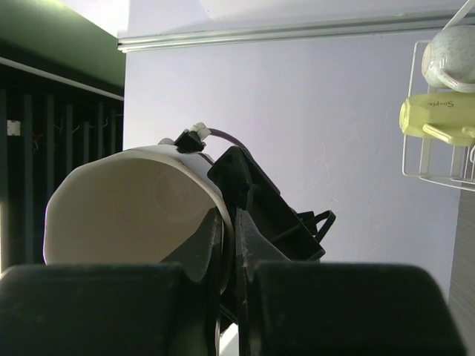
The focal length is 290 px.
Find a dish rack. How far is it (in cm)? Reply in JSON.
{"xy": [464, 170], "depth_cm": 54.9}
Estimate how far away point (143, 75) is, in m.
0.92
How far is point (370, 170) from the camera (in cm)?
73.7
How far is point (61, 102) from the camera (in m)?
2.07
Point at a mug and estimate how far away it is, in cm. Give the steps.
Position in the image: (449, 55)
Endpoints: (448, 27), (448, 87)
Apparent size = 87 - 27 = 60 px
True size ≈ 9.5 cm
Depth = focal length · true size / apparent size = 290 · 9.5 / 60 = 45.9 cm
